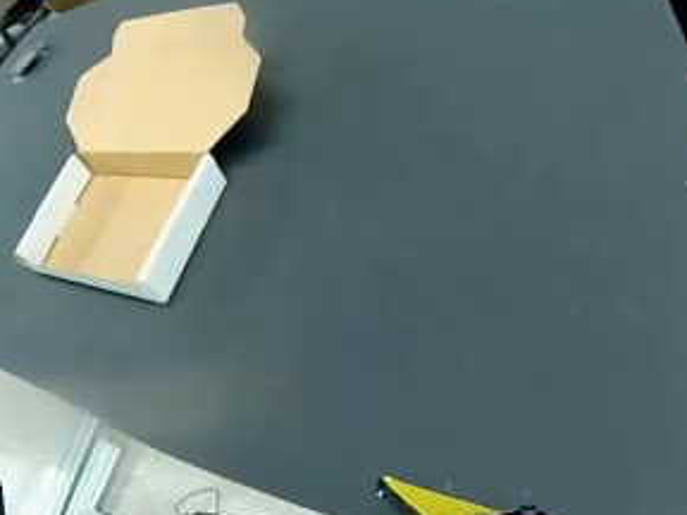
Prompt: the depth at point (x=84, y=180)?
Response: ~0.536 m

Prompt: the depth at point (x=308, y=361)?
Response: ~0.371 m

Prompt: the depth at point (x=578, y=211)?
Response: ~0.381 m

